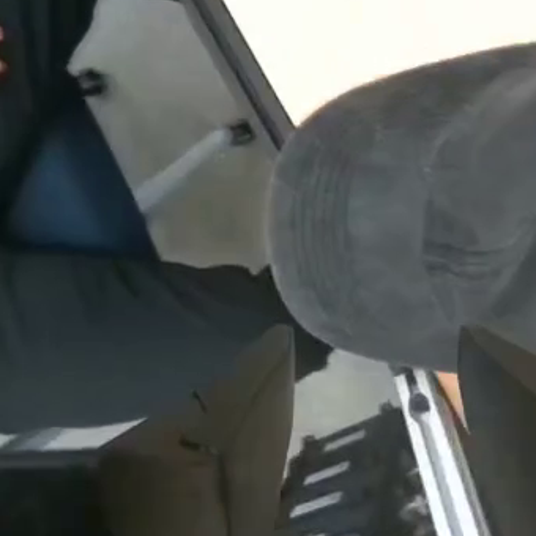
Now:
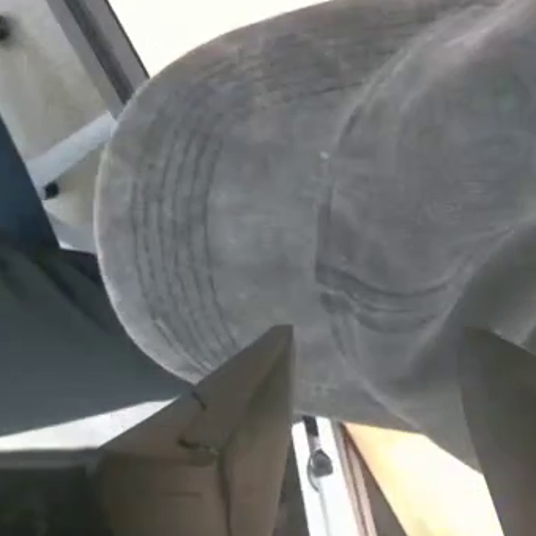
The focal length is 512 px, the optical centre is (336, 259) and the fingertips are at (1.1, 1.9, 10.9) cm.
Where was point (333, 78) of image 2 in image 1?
[429, 118]
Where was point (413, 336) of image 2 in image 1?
[492, 286]
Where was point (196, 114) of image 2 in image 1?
[335, 147]
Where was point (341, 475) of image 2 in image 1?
[436, 411]
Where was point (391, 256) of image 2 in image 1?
[476, 228]
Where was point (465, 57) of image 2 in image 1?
[521, 102]
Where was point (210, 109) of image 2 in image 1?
[345, 143]
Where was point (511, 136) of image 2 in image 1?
out of view
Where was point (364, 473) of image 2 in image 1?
[451, 410]
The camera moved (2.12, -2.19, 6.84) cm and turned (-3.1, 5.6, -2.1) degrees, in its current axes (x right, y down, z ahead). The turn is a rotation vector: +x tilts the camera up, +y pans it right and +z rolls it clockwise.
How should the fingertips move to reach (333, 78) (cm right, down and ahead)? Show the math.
In image 1: (429, 118)
Lens distortion: small
Corrected for the turn = (429, 118) rotated by (3.1, -5.6, 2.1) degrees = (385, 92)
Disparity in x = 385 - 333 = 52 px
Pixels from centre = 385 - 336 = 49 px
Depth = (focal length × move right - pixels from centre × move ahead) / disparity = (512 × 2.12 - 49 × 6.84) / 52 = (1085.44 - 335.16) / 52 = 750.28 / 52 = 14.4 cm
Right of the camera = (x - centre x) × depth / focal length = (333 - 336) × 14.4 / 512 = -0.1 cm
Down from the camera = (y - centre y) × depth / focal length = (78 - 259) × 14.4 / 512 = -5.1 cm
Offset = (right, down, depth) - fingertips = (-0.1, -5.1, 14.4) - (1.1, 1.9, 10.9) = (-1.2, -7.0, 3.5) cm
Would the fingertips close on that exact spot? no
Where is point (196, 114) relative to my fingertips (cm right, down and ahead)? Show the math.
In image 1: (335, 147)
Lens distortion: small
Corrected for the turn = (335, 147) rotated by (3.1, -5.6, 2.1) degrees = (289, 116)
Disparity in x = 289 - 196 = 93 px
Pixels from centre = 289 - 336 = -47 px
Depth = (focal length × move right - pixels from centre × move ahead) / disparity = (512 × 2.12 - (-47) × 6.84) / 93 = (1085.44 - (-321.48)) / 93 = 1406.92 / 93 = 15.1 cm
Right of the camera = (x - centre x) × depth / focal length = (196 - 336) × 15.1 / 512 = -4.1 cm
Down from the camera = (y - centre y) × depth / focal length = (114 - 259) × 15.1 / 512 = -4.3 cm
Offset = (right, down, depth) - fingertips = (-4.1, -4.3, 15.1) - (1.1, 1.9, 10.9) = (-5.2, -6.2, 4.2) cm
Would the fingertips close on that exact spot? no
